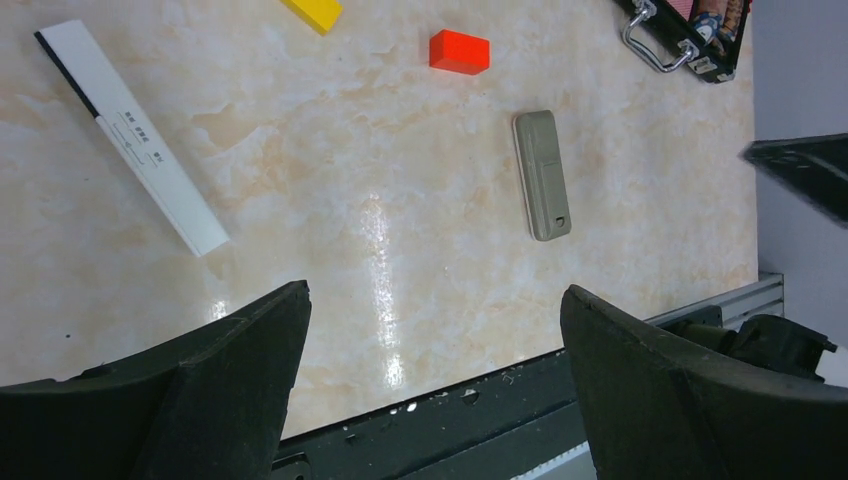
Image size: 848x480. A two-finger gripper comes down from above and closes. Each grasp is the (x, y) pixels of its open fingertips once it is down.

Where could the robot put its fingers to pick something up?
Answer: [[456, 20], [459, 94]]

